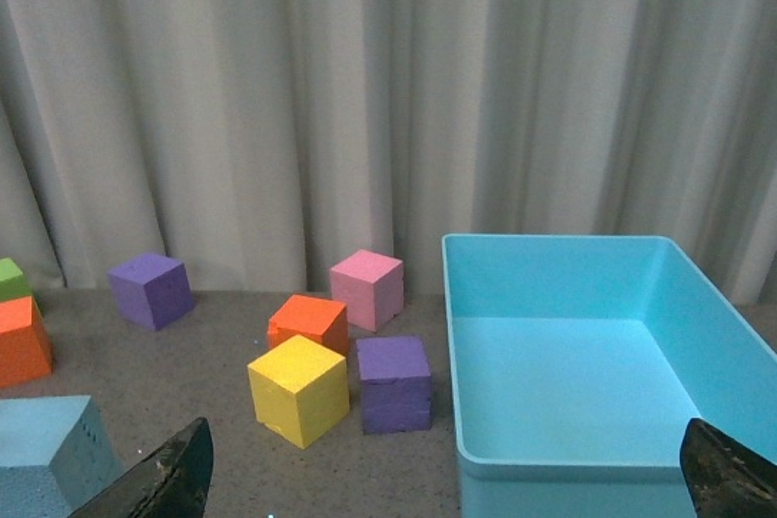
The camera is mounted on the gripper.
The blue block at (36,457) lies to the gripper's left.
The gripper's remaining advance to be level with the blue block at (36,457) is 153 millimetres.
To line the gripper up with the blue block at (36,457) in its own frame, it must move 160 millimetres down.
